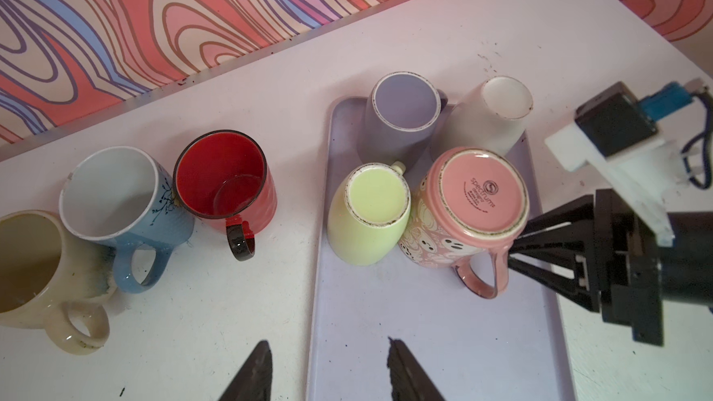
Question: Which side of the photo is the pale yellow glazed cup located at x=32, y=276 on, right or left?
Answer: left

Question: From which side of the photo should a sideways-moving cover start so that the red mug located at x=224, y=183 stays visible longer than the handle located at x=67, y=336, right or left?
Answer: left

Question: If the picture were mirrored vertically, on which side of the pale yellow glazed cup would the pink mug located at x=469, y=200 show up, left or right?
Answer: right

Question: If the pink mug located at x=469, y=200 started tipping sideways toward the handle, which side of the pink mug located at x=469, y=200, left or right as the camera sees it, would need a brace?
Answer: left

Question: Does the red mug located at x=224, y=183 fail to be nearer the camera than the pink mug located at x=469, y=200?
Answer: yes

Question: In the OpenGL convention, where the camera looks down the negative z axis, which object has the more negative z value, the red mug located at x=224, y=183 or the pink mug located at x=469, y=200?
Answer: the red mug

